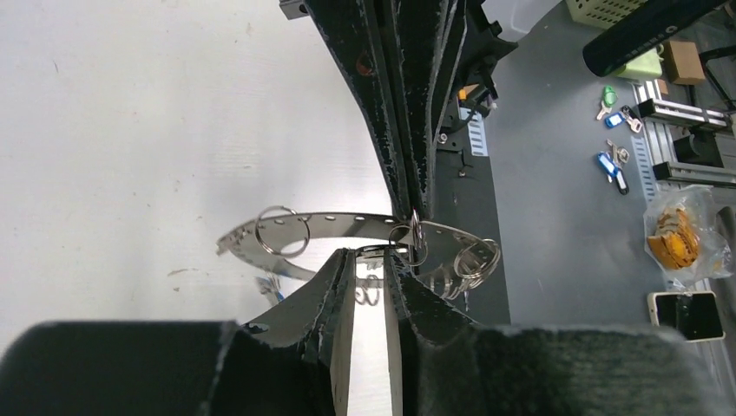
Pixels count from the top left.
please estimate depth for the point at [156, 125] ~0.381 metres
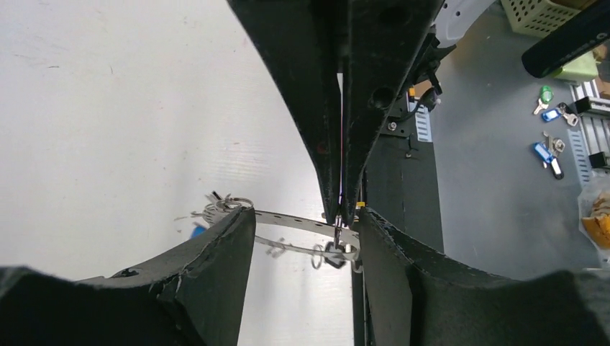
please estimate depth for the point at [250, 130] ~0.460 metres
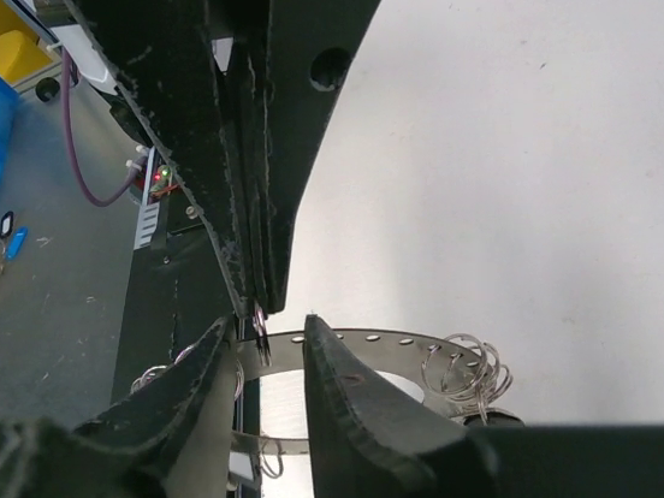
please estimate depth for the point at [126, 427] ~0.070 metres
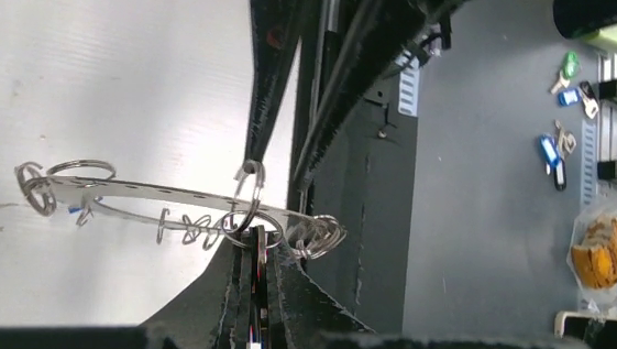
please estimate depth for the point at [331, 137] ~0.155 metres
